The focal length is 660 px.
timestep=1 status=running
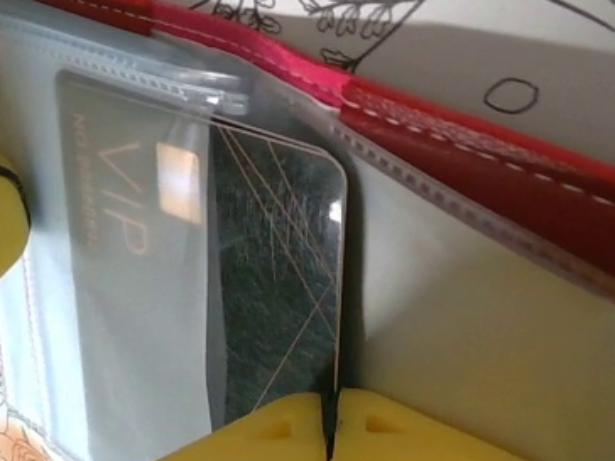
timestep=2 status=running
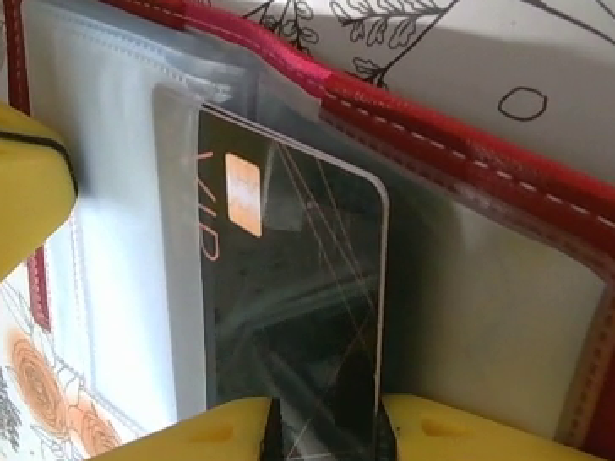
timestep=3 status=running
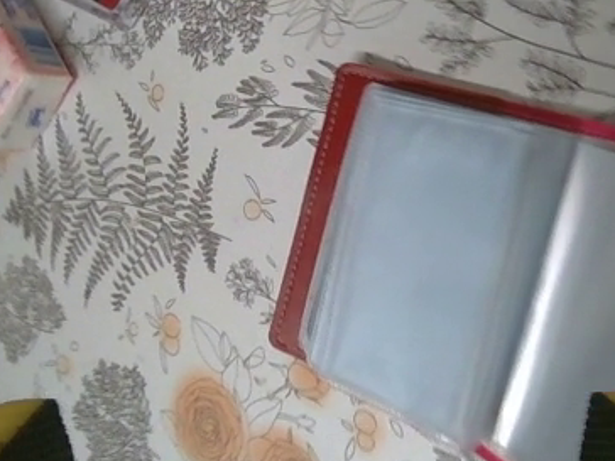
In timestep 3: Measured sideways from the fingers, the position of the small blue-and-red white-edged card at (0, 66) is 6 inches left.
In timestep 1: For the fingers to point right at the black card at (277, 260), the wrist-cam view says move up.
